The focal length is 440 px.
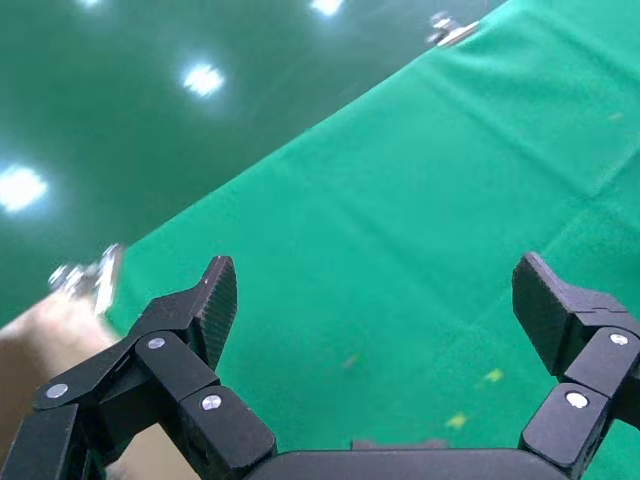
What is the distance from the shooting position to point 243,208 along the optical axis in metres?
0.525

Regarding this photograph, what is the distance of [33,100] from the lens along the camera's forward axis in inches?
23.68

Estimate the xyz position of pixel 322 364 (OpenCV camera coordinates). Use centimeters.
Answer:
(0.3, 13.1, 45.7)

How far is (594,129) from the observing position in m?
0.629

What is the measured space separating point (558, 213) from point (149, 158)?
1.764ft

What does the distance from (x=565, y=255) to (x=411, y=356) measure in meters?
0.246

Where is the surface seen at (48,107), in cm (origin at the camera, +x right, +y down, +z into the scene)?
(-35.9, -17.6, 59.8)

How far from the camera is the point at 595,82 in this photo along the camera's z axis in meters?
0.673

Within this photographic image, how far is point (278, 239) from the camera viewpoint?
1.677 feet

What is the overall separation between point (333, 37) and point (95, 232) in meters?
0.443

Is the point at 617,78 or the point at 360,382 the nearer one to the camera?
the point at 360,382

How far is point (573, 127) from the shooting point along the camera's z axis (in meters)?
0.627

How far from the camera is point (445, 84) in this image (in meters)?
0.639

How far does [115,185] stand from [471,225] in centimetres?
44.6

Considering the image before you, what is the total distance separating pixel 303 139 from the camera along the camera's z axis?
22.96 inches

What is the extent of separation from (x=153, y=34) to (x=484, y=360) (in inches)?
25.25

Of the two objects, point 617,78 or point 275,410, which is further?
point 617,78

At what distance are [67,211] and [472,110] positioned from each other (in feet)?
1.808

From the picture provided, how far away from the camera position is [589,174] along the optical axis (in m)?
0.591

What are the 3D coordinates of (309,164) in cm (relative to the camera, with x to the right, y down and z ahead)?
(-1.2, -9.7, 56.0)
